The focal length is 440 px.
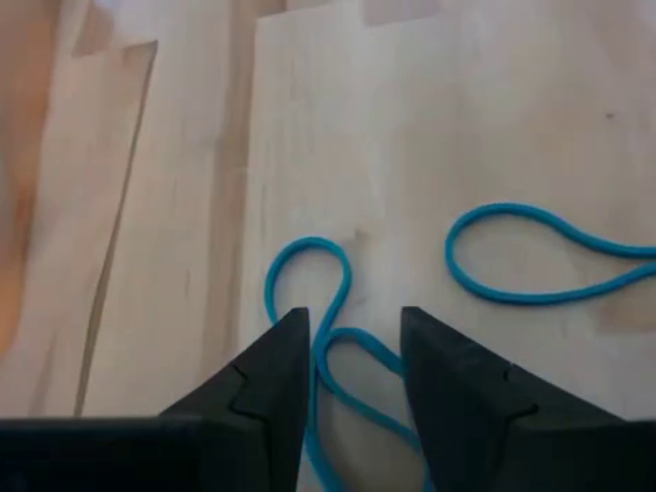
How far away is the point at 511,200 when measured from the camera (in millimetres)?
128

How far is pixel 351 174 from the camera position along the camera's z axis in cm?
14.1

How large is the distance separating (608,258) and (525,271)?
0.02m

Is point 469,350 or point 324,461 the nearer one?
point 469,350

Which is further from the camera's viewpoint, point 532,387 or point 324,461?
point 324,461

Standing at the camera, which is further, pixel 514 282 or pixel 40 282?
pixel 40 282

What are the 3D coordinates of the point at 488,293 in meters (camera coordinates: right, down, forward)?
(0.042, 0.012, 0.117)

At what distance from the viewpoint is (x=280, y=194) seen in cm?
14.2

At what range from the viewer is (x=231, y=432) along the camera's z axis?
0.135 ft

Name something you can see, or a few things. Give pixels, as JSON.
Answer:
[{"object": "long teal rubber band", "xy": [332, 335]}]

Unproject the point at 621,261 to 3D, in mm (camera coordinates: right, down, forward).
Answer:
(76, 4, 116)

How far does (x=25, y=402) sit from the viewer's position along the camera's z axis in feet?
0.41

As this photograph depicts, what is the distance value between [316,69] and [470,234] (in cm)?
8.5

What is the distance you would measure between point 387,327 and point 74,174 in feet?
0.42

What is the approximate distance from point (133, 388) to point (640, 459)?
0.12 meters

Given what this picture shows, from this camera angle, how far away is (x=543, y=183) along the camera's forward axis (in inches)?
5.08

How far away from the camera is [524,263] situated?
0.12m

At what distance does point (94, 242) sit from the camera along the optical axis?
146 mm
